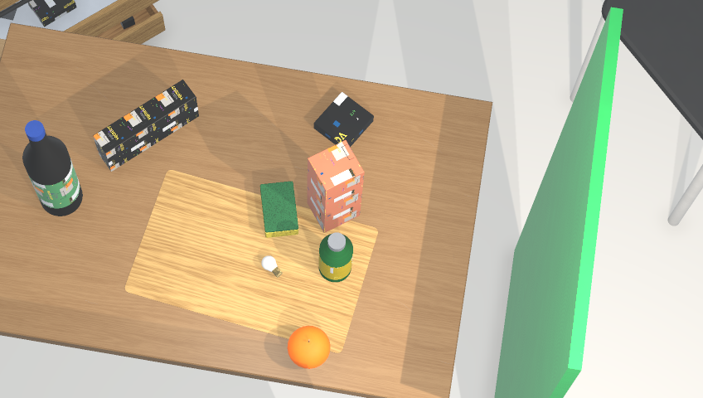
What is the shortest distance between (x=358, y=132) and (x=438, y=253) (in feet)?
0.865

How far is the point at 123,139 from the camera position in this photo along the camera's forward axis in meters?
2.702

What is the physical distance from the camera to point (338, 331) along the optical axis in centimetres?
267.9

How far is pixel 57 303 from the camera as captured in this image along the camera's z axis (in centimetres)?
268.1

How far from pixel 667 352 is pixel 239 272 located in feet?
4.051

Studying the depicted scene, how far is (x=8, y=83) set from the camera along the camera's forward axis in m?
2.829

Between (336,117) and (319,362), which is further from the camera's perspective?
(336,117)

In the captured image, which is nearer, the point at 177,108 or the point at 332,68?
the point at 177,108

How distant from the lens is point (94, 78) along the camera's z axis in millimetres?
2838

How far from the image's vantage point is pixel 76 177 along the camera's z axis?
2.679 metres

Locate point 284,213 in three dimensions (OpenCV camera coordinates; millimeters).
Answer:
(-118, 26, 2718)

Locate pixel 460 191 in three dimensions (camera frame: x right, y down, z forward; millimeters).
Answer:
(196, -13, 2780)

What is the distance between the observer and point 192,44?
3751mm

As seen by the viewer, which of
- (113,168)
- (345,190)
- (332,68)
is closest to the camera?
(345,190)

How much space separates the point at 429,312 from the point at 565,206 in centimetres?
30.0

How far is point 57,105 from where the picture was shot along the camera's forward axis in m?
2.816

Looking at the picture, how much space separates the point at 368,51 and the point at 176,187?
43.64 inches
